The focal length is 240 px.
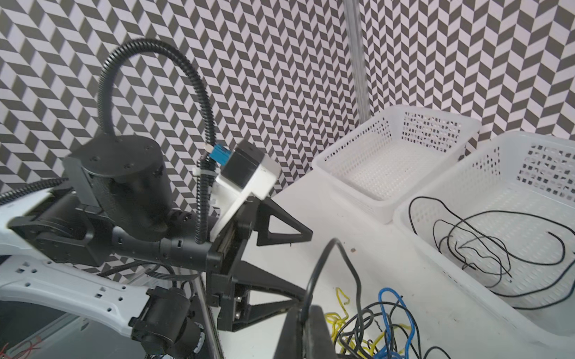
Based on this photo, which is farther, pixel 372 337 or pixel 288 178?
pixel 288 178

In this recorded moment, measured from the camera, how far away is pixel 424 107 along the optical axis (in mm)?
657

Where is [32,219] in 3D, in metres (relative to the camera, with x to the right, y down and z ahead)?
(-0.229, 0.034, 0.214)

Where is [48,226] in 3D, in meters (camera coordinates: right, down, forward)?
(-0.210, 0.039, 0.210)

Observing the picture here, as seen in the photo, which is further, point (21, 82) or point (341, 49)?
point (341, 49)

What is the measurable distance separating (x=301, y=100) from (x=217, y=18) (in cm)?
30.3

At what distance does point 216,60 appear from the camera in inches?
23.44

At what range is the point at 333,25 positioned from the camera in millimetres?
696

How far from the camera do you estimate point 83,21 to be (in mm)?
467

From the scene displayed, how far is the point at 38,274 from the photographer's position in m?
0.327

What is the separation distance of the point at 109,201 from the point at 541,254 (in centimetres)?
62.1

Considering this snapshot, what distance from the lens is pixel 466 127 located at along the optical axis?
56.1 cm

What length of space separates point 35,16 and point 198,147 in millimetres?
357

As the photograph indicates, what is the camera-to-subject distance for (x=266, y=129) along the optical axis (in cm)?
73.0

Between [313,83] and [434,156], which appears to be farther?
[313,83]

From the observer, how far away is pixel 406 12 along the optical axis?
0.576m

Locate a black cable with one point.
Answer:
[320, 265]

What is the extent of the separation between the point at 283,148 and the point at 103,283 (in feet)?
1.819
